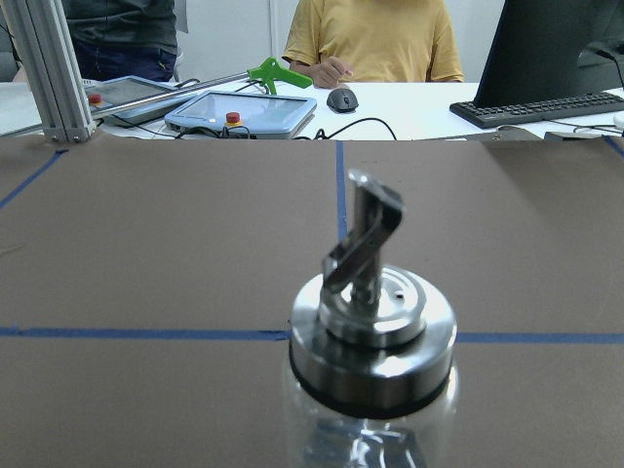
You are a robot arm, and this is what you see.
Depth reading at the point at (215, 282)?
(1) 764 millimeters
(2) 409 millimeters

2

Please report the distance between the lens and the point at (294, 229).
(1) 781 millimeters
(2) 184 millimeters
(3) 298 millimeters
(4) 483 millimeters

4

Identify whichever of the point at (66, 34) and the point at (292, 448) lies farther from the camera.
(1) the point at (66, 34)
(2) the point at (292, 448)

1

